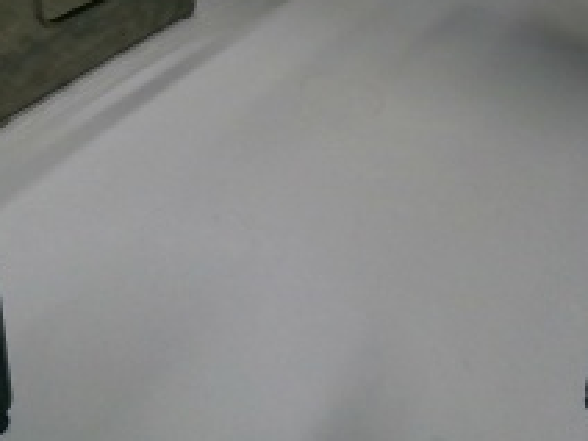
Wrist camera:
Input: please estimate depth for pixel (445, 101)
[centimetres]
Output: Approximately 31.0 centimetres
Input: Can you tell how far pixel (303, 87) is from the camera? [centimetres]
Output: Approximately 29.3 centimetres
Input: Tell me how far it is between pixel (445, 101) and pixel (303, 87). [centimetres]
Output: Approximately 7.2 centimetres
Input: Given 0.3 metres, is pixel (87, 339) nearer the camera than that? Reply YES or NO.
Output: YES
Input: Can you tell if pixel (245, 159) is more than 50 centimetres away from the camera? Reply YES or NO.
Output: NO
